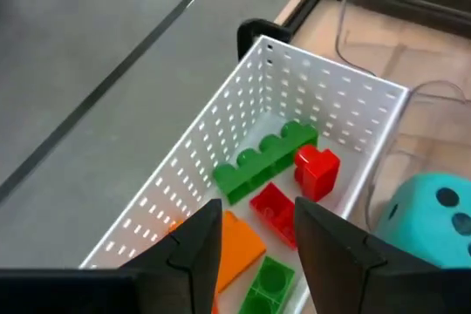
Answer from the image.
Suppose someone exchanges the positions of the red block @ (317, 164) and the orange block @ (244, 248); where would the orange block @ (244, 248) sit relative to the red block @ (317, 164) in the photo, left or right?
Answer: right
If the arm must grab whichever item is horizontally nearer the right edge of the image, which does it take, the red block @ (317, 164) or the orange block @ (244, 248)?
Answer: the red block
